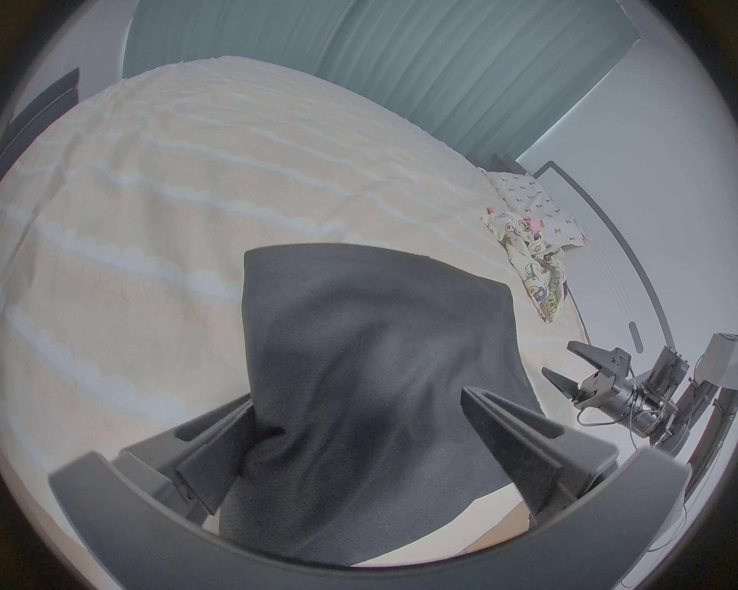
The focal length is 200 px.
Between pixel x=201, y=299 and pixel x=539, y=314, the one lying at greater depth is pixel x=539, y=314.
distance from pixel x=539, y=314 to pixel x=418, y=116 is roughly 1.462 meters
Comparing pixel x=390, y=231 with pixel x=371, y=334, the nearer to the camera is pixel x=371, y=334.
